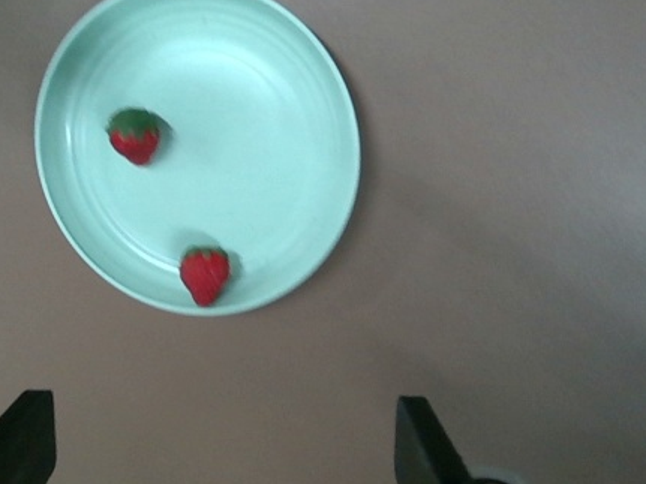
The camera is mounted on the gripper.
The separation between the fingertips and the bumpy red strawberry at (206, 268) measures 7 inches.
The horizontal and vertical correction to target the smooth round mint plate at (252, 171) is 0 inches to the right and 3 inches up.
The forward offset of the smooth round mint plate at (252, 171) from the gripper's fingertips along the gripper's axis is 8 inches.
